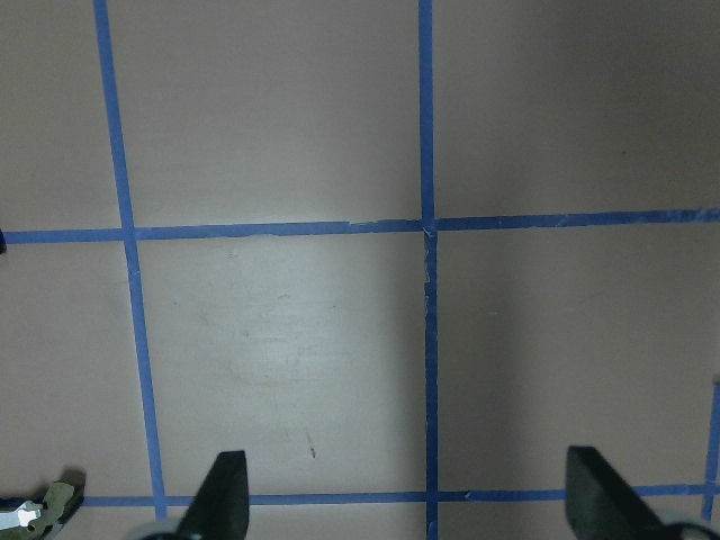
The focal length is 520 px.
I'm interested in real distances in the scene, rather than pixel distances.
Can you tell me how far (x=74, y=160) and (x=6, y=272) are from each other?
112 millimetres

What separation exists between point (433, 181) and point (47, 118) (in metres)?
0.30

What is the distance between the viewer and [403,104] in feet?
1.30

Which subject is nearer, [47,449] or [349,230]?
[349,230]

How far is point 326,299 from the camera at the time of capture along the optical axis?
0.43 metres

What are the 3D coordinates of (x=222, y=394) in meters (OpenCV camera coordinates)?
(-0.120, 0.104, 0.446)

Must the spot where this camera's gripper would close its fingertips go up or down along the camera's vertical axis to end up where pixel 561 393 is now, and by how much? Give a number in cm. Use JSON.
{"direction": "down", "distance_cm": 4.5}

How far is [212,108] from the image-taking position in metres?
0.40

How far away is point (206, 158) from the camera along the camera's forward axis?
40.7cm

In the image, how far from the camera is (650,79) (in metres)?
0.39

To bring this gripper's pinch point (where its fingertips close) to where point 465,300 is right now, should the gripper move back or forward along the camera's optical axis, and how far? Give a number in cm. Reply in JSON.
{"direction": "forward", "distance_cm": 26.5}

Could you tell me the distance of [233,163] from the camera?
40.8cm

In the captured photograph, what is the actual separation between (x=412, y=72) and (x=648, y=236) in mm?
226

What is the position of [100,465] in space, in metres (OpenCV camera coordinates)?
(-0.232, 0.171, 0.461)

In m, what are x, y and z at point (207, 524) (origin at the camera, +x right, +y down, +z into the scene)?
(-0.033, 0.054, 0.111)

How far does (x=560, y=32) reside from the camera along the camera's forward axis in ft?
1.26

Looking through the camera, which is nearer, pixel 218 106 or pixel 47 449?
pixel 218 106

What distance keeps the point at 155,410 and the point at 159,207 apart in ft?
0.57

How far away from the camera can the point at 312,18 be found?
386mm

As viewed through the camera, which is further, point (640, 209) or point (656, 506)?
point (656, 506)

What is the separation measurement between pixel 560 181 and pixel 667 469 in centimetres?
27.0

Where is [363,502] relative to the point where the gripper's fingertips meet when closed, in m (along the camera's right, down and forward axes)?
(-0.012, 0.147, 0.303)

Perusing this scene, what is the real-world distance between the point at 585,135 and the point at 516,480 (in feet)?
0.97

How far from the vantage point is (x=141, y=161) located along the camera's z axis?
0.41 m

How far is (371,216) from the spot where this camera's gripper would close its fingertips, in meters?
0.27
